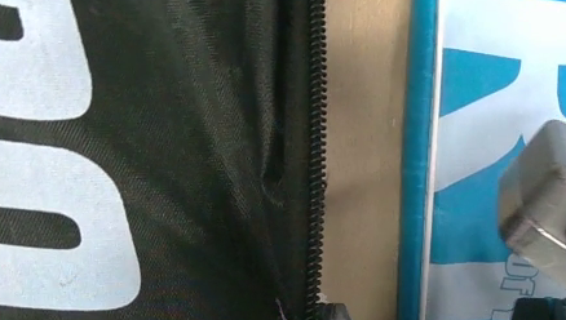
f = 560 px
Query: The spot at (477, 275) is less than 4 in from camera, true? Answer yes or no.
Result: No.
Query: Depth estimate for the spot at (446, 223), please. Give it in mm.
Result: ~226 mm.
